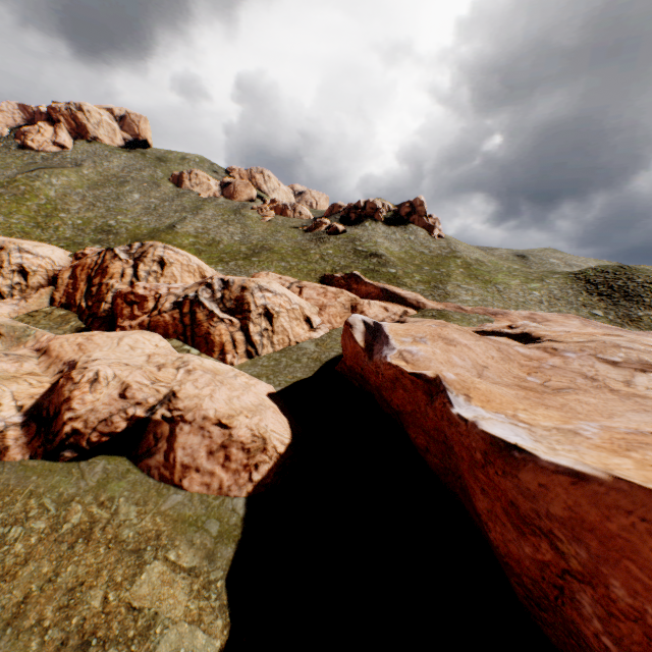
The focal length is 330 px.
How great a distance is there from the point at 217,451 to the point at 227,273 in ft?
118

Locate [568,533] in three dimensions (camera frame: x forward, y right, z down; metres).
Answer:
(7.86, 5.86, 5.00)

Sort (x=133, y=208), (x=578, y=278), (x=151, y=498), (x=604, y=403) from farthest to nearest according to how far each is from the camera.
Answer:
(x=133, y=208) → (x=578, y=278) → (x=151, y=498) → (x=604, y=403)

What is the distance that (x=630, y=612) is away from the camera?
7.16m

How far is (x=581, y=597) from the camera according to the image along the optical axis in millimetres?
7945

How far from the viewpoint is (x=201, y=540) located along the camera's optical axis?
14.0 meters

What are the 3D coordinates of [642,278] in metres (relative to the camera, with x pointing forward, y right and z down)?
(43.25, 41.97, -6.28)

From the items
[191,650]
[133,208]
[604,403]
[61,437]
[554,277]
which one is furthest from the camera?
[133,208]

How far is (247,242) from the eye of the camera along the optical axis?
6588cm

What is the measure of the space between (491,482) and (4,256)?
5129 cm

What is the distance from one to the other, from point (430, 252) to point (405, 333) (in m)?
48.9

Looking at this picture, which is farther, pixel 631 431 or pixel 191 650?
pixel 191 650

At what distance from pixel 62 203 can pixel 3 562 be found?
76.6 m

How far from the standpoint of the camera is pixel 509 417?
1121 cm

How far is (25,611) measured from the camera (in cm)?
1147

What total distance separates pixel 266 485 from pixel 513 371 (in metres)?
14.3

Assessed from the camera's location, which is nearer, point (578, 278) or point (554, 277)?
point (578, 278)

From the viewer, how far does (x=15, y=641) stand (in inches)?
423

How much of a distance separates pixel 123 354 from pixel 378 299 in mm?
27879

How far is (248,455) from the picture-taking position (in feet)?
55.4

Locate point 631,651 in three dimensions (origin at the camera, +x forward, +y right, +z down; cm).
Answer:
(728, 681, 727)

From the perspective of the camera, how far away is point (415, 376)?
1451 cm

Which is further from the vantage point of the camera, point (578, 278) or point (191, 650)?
point (578, 278)
